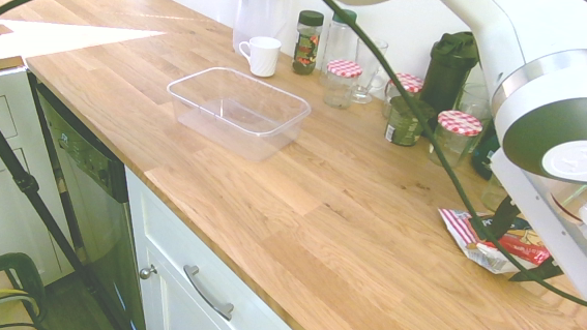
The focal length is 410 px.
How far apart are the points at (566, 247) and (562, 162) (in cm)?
17.1
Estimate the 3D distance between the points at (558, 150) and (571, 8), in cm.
12.7
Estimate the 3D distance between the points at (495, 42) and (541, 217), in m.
0.211
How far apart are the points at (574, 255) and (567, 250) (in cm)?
0.7
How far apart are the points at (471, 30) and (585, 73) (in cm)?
11.3
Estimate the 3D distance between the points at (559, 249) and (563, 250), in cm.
0.5
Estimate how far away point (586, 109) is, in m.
0.275
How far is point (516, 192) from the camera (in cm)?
47.4
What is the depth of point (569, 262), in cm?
41.7
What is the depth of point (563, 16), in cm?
32.4
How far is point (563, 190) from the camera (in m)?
0.381
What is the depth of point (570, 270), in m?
0.417
